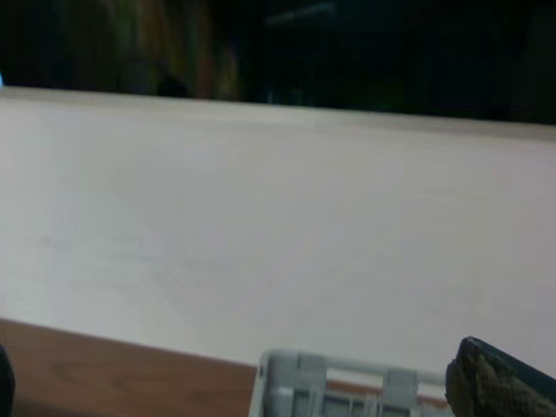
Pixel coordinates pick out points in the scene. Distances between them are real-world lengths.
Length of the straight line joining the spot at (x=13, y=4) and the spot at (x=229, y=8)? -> About 35.6 cm apart.
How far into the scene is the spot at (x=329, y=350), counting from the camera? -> Looks like 65.0 cm.
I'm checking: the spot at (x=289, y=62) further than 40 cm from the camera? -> Yep
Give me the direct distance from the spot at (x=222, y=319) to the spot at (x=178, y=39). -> ~42.7 cm
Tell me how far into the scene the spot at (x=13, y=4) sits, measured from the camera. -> Around 67.4 cm.
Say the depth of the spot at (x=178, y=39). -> Looks like 66.3 cm.
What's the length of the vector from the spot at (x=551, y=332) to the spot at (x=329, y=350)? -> Best guess: 28.6 cm.
